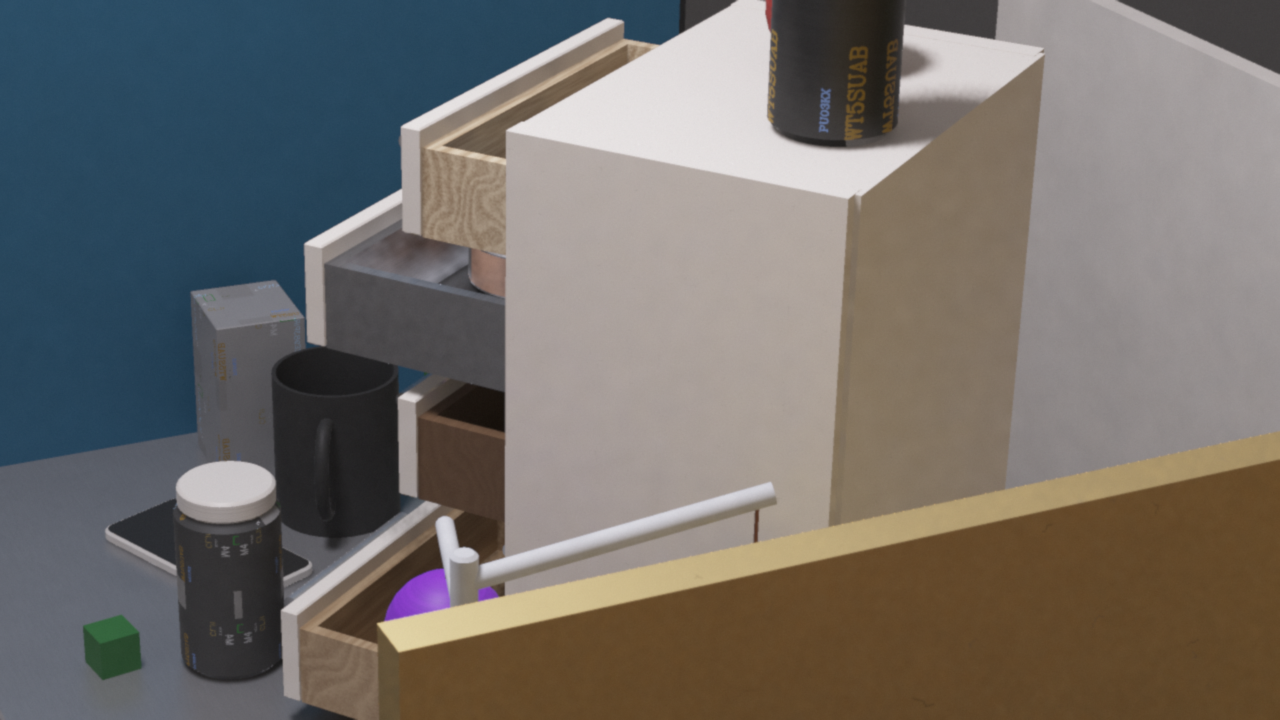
- Which is at a greater distance from the camera, the surface at x=941, y=197 or the mug at x=335, y=442?
[A] the surface at x=941, y=197 [B] the mug at x=335, y=442
- [B]
- Relative to the camera, is the jar at x=229, y=569 nearer than the box at x=240, y=367?
[A] No [B] Yes
- [B]
- What's the camera's distance to the block at x=112, y=647?
[A] 3.20 meters [B] 1.68 meters
- [B]
- 1 meter: is the surface at x=196, y=653 farther than that from the camera?
[A] Yes [B] No
- [A]
- What's the distance between the mug at x=335, y=442 and the box at x=240, y=367?
[A] 0.04 meters [B] 0.11 meters [C] 0.07 meters
- [B]
- Tell me whether the surface at x=1181, y=334 is closer to the camera than the surface at x=867, y=99.
[A] Yes [B] No
- [B]
